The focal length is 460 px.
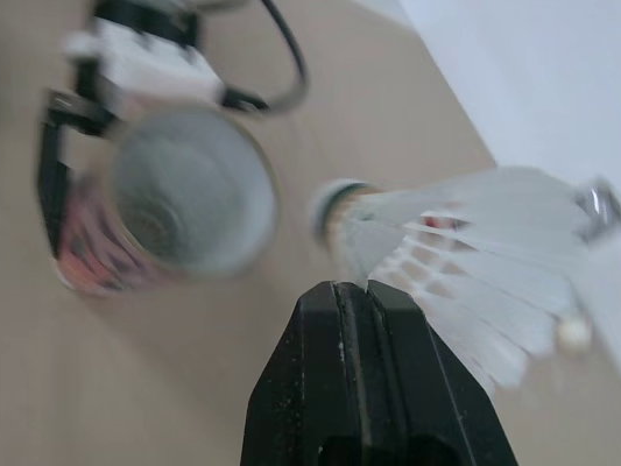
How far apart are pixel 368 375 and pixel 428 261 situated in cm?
6.9

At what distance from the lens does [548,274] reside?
0.113 metres

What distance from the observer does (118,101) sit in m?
0.215

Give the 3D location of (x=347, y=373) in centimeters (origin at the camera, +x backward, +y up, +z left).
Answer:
(-6.4, -2.0, -0.5)

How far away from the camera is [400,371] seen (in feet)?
0.208

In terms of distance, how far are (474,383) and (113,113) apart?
0.208 m

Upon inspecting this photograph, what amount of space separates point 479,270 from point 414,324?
2.28 inches

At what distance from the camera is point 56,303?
25.6cm

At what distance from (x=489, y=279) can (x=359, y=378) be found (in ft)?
0.233

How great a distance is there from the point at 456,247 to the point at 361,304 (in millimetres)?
57

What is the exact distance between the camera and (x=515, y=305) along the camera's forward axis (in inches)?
4.44

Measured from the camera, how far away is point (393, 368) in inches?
2.52

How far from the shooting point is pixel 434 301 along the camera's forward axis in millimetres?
124

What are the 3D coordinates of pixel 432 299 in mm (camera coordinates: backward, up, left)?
(-124, -18, -33)

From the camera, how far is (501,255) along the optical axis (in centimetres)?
12.1

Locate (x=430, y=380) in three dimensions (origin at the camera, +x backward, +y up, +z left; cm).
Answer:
(-6.3, -2.1, -1.7)

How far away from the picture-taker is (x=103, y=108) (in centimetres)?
21.7
